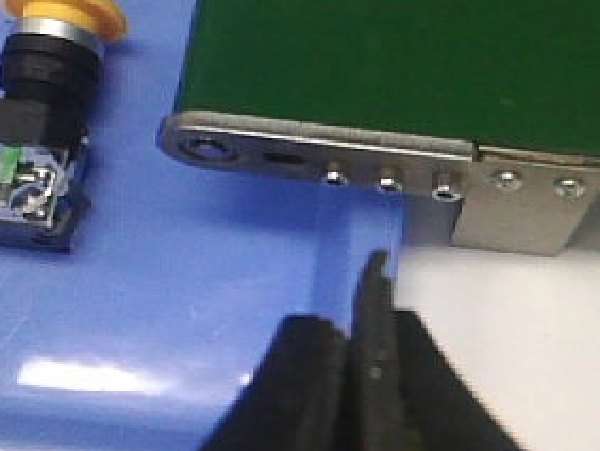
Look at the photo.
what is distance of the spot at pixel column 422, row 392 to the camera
3.7 in
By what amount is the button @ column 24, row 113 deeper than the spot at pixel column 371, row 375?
7.9 in
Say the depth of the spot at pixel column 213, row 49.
10.4 in
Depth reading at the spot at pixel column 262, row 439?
3.4 in
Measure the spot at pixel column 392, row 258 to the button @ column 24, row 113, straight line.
4.4 in
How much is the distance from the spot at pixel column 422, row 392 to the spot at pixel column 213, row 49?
7.3 in
